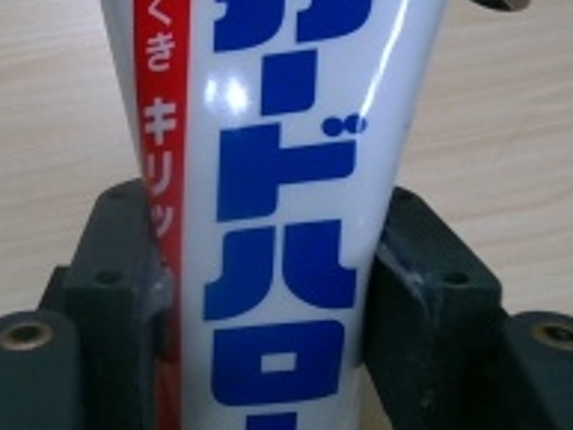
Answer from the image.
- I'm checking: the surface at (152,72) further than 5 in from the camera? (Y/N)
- N
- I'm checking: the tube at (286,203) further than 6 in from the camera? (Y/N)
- N
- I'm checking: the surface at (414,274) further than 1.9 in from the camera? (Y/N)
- Y
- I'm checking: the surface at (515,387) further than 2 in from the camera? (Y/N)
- Y
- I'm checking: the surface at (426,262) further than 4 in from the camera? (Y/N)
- N
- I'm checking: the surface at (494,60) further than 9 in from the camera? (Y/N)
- Y
